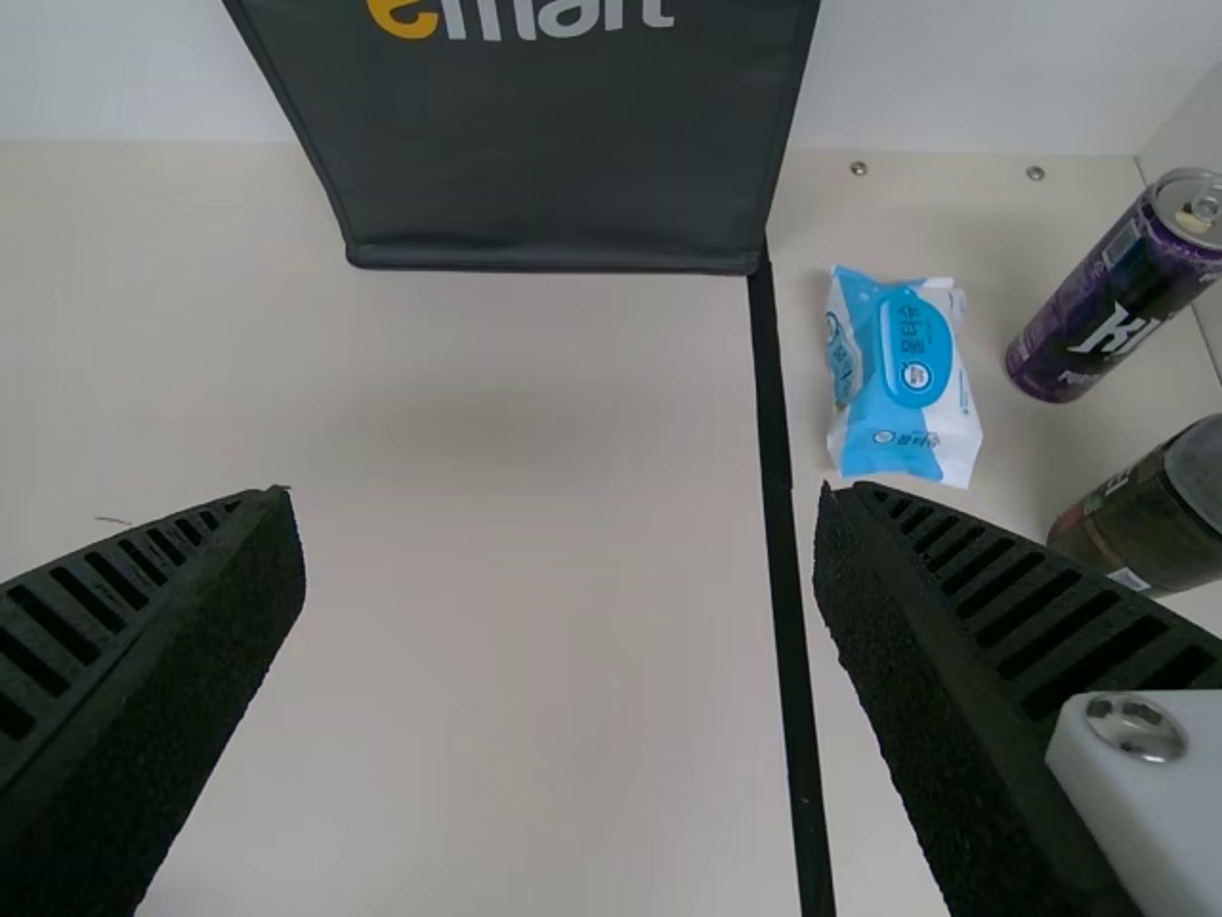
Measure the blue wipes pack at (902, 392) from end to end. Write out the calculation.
True size ≈ 12.1 cm
Edges: (901, 282), (904, 473)
Size in the image = √((904 − 901)² + (473 − 282)²) = 191 px
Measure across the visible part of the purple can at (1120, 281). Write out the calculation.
True size ≈ 5.7 cm
Edges: (1090, 251), (1163, 324)
Size in the image = √((1163 − 1090)² + (324 − 251)²) = 103 px
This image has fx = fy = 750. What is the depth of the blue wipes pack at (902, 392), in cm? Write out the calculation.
Distance from the camera = focal length × true size / size in the image = 750 × 12.1 / 191 = 47.5 cm
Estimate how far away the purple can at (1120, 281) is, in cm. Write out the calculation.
Distance from the camera = focal length × true size / size in the image = 750 × 5.7 / 103 = 41.5 cm
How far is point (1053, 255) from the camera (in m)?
0.558
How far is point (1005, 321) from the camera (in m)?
0.531
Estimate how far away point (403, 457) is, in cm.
47.8
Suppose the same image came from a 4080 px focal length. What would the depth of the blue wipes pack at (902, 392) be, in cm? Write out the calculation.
Distance from the camera = focal length × true size / size in the image = 4080 × 12.1 / 191 = 258.5 cm
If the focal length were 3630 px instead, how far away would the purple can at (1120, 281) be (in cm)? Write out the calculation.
Distance from the camera = focal length × true size / size in the image = 3630 × 5.7 / 103 = 200.9 cm
